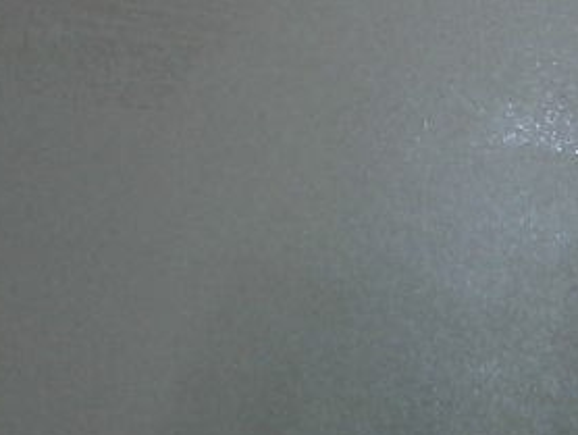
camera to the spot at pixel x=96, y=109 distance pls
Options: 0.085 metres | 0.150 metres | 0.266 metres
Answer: 0.266 metres
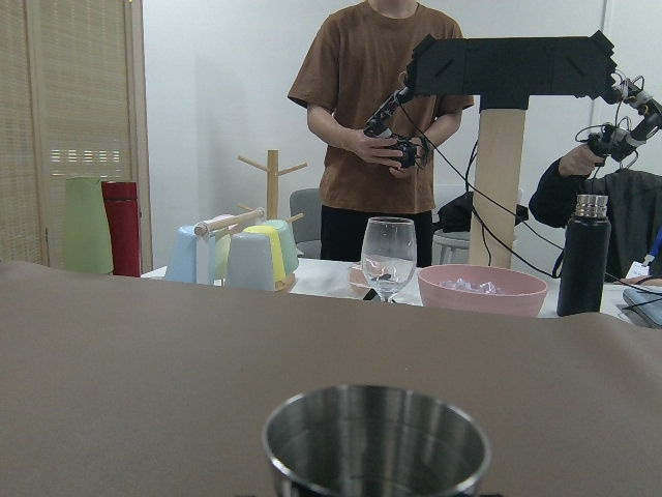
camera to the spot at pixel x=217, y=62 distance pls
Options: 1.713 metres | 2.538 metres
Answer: 2.538 metres
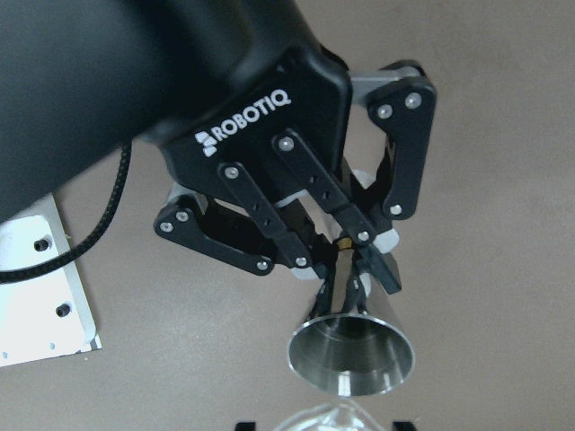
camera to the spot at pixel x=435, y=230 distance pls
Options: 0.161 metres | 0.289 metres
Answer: 0.289 metres
